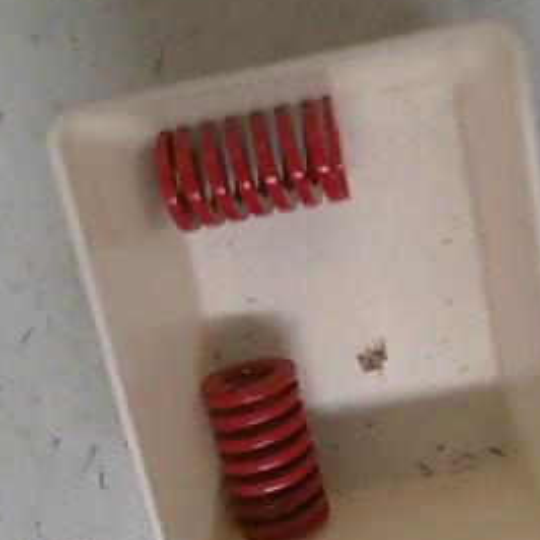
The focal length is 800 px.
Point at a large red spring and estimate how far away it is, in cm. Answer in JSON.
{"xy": [250, 396], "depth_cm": 23.1}
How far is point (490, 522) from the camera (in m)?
0.236
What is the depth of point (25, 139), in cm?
24.8
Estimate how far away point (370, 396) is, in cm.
25.9
